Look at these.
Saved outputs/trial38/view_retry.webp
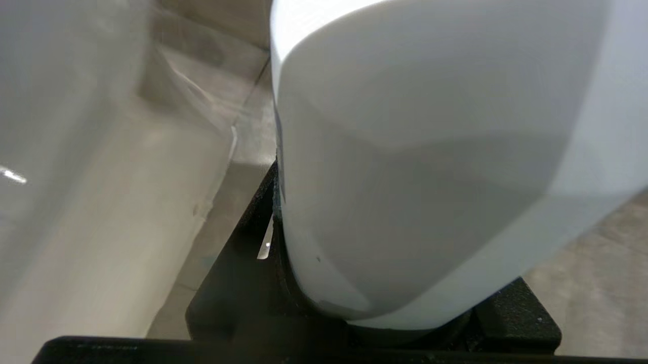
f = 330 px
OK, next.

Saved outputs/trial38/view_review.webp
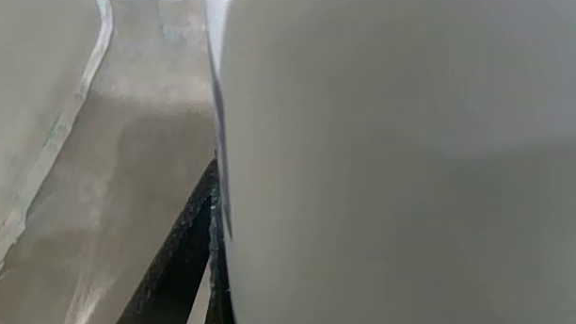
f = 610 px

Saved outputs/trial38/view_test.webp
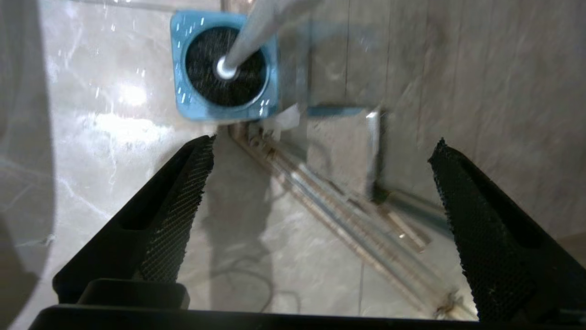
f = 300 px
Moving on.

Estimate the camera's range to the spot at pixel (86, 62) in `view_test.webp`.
The spot at pixel (86, 62) in `view_test.webp` sits 15.2 in from the camera.

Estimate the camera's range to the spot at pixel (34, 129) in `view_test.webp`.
The depth of the spot at pixel (34, 129) in `view_test.webp` is 15.0 in.

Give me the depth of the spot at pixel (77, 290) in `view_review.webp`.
The camera is separated from the spot at pixel (77, 290) in `view_review.webp` by 9.7 in.

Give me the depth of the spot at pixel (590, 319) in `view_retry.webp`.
The picture puts the spot at pixel (590, 319) in `view_retry.webp` at a depth of 17.9 in.

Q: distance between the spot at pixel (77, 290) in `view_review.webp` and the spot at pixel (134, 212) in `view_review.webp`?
Straight-line distance, the spot at pixel (77, 290) in `view_review.webp` to the spot at pixel (134, 212) in `view_review.webp`: 1.5 in.

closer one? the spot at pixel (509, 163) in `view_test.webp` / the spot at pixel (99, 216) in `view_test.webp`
Between the spot at pixel (509, 163) in `view_test.webp` and the spot at pixel (99, 216) in `view_test.webp`, the one more in the foreground is the spot at pixel (99, 216) in `view_test.webp`.

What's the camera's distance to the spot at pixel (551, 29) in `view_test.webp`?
The depth of the spot at pixel (551, 29) in `view_test.webp` is 25.1 in.

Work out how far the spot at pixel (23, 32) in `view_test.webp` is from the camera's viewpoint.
Seen from the camera, the spot at pixel (23, 32) in `view_test.webp` lies at a depth of 14.2 in.

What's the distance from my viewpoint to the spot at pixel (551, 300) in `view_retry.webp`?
The camera sees the spot at pixel (551, 300) in `view_retry.webp` at a depth of 18.2 in.

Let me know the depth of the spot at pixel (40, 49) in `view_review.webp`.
Looking through the camera, the spot at pixel (40, 49) in `view_review.webp` is about 9.1 in away.

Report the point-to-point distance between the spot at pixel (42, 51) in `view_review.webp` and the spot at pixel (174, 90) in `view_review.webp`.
The spot at pixel (174, 90) in `view_review.webp` lies at a distance from the spot at pixel (42, 51) in `view_review.webp` of about 2.4 in.

